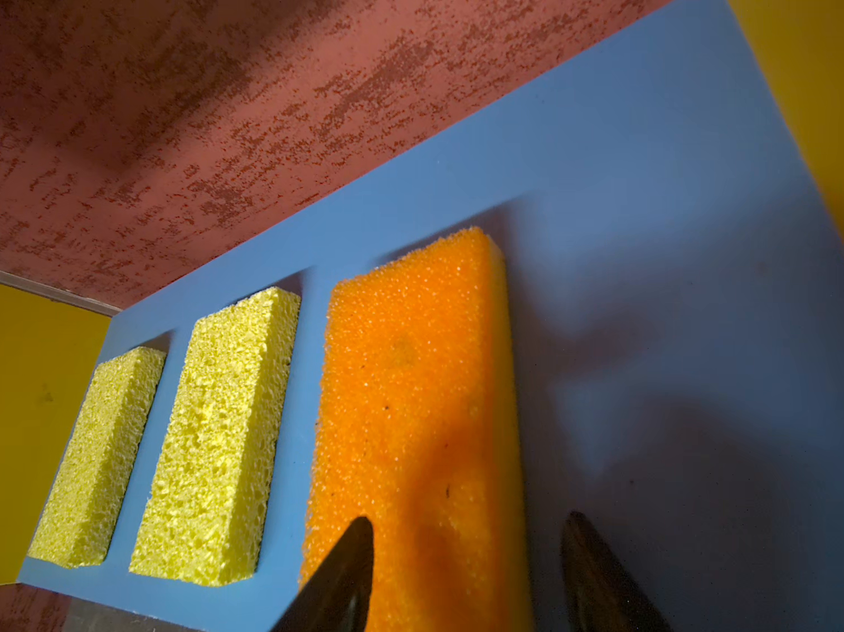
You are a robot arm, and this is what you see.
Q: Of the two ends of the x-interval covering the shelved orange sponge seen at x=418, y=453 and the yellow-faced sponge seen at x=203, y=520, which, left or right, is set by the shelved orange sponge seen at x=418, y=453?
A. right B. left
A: A
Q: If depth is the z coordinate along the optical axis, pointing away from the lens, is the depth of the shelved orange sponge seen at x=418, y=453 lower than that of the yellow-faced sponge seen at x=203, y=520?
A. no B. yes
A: B
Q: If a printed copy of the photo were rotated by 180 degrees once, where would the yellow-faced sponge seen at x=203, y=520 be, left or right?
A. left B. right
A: B
